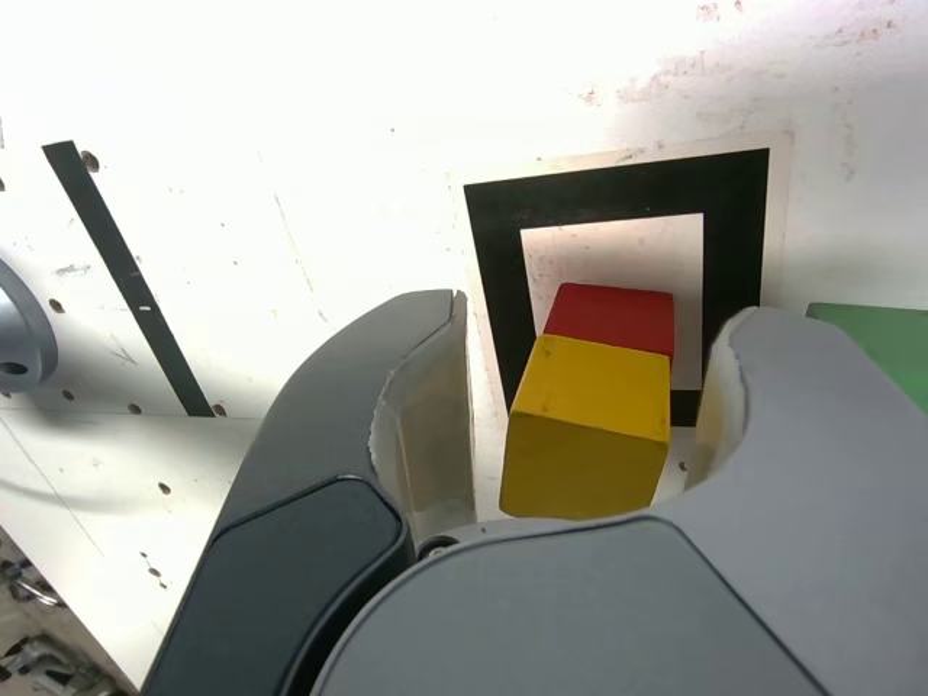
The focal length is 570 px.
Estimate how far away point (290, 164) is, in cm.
21.8
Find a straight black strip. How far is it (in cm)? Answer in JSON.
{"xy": [63, 155], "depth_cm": 24.8}
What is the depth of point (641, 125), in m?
0.175
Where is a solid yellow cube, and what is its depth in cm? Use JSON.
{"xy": [587, 438], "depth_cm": 14.5}
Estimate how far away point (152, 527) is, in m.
0.402
